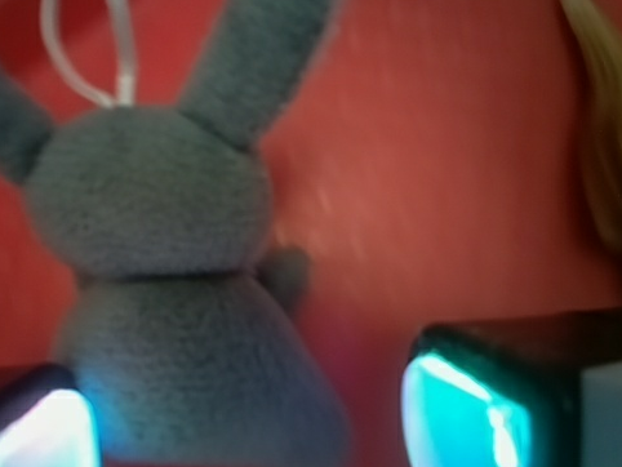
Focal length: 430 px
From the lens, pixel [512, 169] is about 0.105 m away.
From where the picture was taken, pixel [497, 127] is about 0.106 m away.
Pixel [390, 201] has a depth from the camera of 0.102 m.
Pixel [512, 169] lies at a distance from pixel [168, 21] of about 0.091 m.
